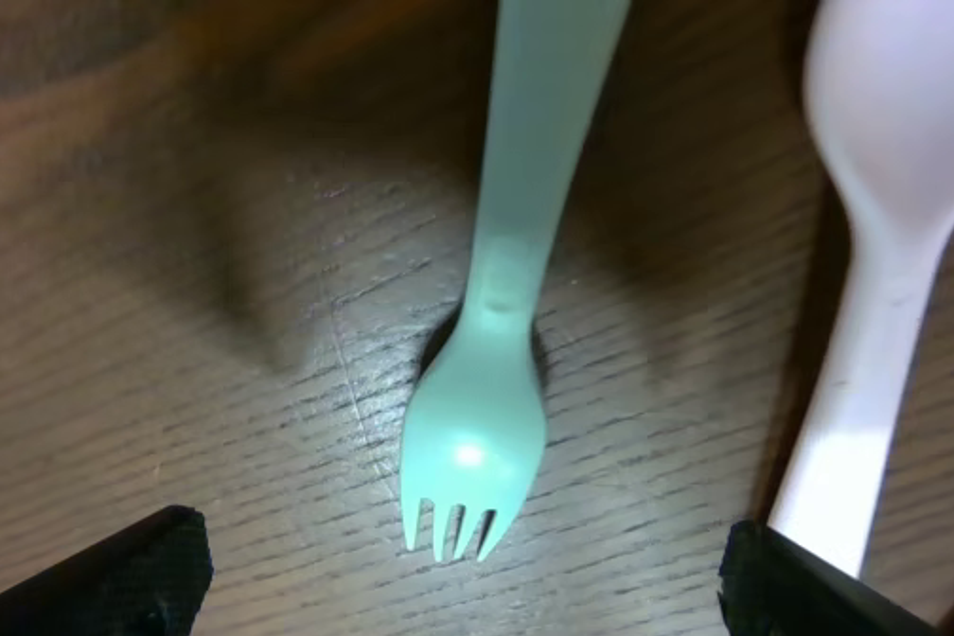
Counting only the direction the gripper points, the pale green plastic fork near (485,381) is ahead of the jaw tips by 0.9 inches.
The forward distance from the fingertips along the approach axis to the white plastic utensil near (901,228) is 0.9 inches.
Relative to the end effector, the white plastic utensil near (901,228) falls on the right.
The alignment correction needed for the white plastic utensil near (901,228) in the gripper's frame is 2.8 inches to the right and 1.8 inches up.
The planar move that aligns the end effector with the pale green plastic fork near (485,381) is 0.2 inches to the right and 0.8 inches up.
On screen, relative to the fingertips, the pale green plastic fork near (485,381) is higher.
